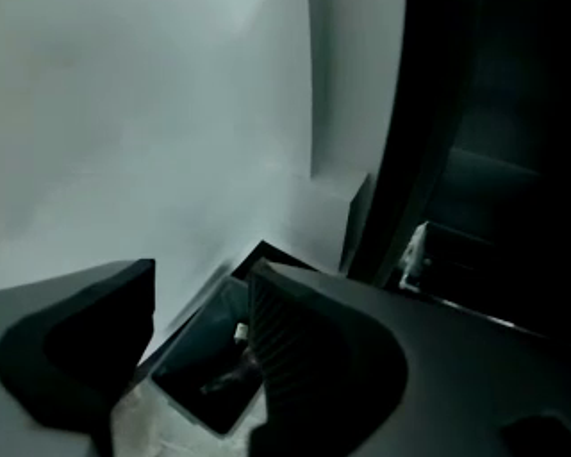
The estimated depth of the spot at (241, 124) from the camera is 555 mm.
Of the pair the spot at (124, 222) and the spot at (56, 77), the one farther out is the spot at (124, 222).
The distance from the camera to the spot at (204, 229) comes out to 614 mm.
